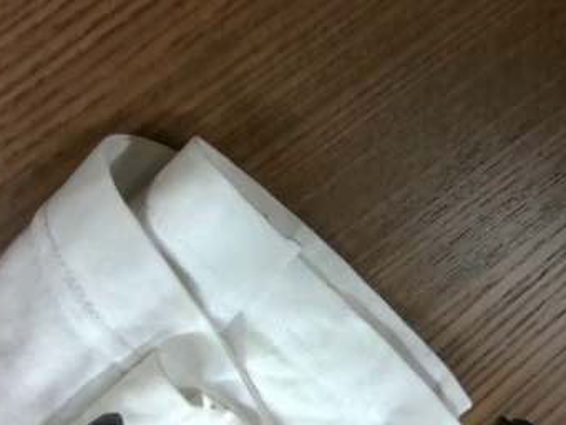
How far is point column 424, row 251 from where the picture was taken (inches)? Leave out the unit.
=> 6.8
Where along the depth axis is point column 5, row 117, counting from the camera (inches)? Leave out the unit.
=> 5.7
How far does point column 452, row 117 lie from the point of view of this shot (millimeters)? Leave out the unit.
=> 168
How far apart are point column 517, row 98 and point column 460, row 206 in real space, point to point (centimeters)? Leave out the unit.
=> 3.9
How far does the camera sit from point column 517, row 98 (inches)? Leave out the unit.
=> 6.8
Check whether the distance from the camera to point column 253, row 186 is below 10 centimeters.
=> no
